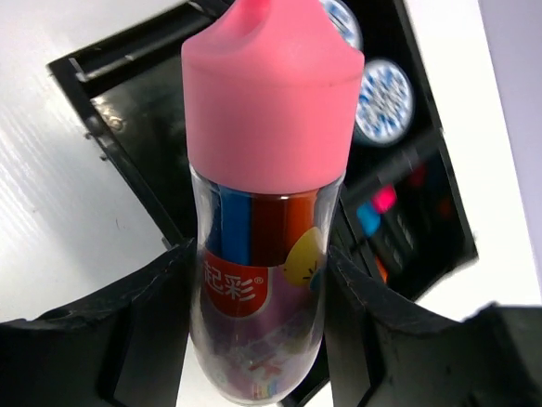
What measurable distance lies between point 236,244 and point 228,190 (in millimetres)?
16

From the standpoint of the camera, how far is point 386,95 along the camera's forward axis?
0.935 ft

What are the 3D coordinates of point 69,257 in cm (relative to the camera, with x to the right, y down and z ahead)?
(-15.3, 4.1, 27.5)

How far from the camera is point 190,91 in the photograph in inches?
3.59

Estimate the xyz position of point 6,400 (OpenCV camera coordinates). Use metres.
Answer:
(-0.035, 0.026, 0.048)

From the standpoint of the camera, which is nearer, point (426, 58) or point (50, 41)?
point (50, 41)

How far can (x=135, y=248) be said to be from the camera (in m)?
0.294

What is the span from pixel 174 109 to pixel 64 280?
15.6 cm

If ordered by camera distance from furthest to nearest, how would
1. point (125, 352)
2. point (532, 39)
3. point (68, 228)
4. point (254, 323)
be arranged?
point (532, 39) > point (68, 228) > point (254, 323) > point (125, 352)

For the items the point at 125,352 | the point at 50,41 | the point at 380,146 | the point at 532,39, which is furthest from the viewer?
the point at 532,39

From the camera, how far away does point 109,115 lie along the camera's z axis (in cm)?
26.9

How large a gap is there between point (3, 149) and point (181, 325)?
212mm

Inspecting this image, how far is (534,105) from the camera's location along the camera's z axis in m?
0.421

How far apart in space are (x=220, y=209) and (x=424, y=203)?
0.320m

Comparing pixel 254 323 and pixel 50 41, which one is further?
pixel 50 41

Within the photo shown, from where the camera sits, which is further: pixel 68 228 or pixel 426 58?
pixel 426 58

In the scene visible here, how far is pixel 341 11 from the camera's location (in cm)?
25.7

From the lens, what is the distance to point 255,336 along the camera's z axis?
0.115m

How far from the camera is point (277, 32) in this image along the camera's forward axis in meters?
0.082

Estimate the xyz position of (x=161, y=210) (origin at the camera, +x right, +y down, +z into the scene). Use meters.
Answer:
(-0.066, 0.004, 0.222)

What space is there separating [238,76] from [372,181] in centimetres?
22.3

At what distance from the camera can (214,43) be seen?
8.6 centimetres

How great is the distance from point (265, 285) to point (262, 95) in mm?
54
